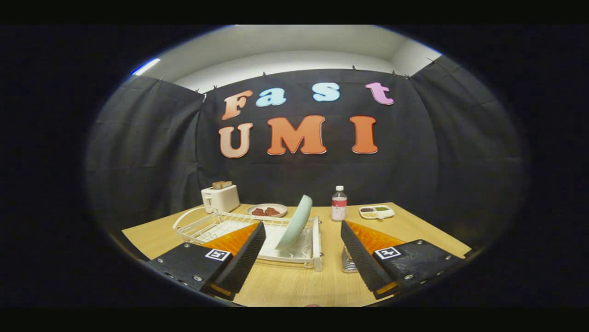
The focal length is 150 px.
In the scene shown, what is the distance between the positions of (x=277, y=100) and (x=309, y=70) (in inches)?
14.32

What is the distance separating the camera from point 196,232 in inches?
15.94

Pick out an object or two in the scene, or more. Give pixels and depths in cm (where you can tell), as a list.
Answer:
- pale mint-green round plate (295, 222): 29.6 cm
- pale wooden table (414, 226): 40.5 cm
- small silvery wire basket (349, 263)
- white wire dish rack (209, 224)

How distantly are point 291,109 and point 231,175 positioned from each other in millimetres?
622

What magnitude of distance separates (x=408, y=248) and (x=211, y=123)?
1258 mm

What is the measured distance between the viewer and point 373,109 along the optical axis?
749 millimetres

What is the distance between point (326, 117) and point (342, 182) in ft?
1.408

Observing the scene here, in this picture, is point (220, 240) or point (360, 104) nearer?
point (220, 240)

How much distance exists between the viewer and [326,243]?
40.1 cm

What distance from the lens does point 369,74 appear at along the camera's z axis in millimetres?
745

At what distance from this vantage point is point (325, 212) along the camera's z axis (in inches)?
27.45

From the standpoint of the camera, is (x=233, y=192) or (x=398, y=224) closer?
(x=398, y=224)

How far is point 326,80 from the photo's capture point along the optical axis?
0.805 meters

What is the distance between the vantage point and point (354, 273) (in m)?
0.240

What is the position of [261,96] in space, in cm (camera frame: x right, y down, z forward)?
(-25.1, -59.2, 89.2)

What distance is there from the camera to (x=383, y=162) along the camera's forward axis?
0.747 meters

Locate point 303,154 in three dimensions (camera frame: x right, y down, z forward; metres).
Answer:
(0.026, -0.114, 0.834)

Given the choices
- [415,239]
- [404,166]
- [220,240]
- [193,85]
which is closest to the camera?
[220,240]
